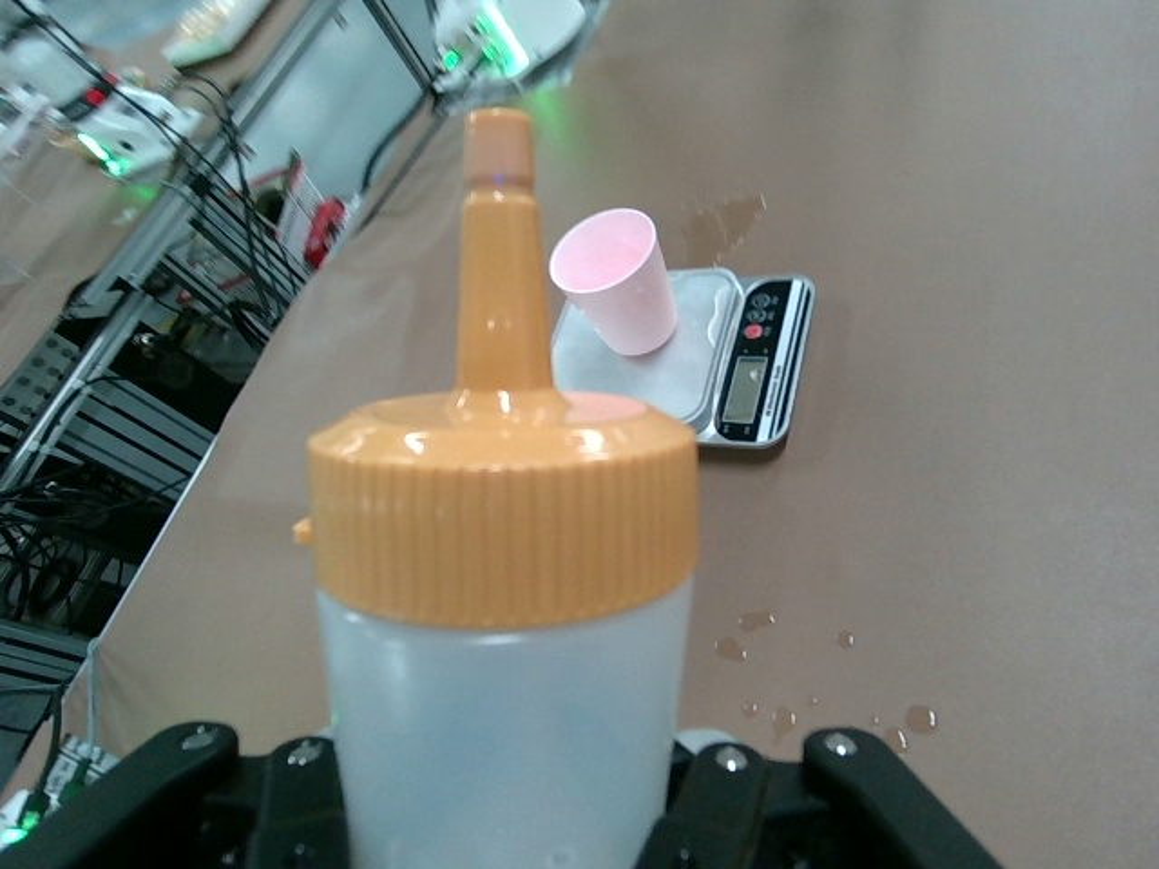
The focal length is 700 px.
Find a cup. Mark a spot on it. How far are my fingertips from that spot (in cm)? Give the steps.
Where the fingertips would meet: pixel (537, 692), depth: about 16.4 cm
Cup: pixel (616, 281), depth: about 45.8 cm
Ahead = object depth - fingertip depth = 45.8 - 16.4 = 29.4 cm
Right of the fingertips: about 3.2 cm
Down from the fingertips: about -16.2 cm
Total distance = sqrt(ahead^2 + right^2 + down^2) = sqrt(29.4^2 + 3.2^2 + (-16.2)^2) = 33.7 cm
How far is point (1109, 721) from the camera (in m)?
0.329
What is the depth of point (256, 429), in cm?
74.0
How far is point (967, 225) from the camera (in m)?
0.507
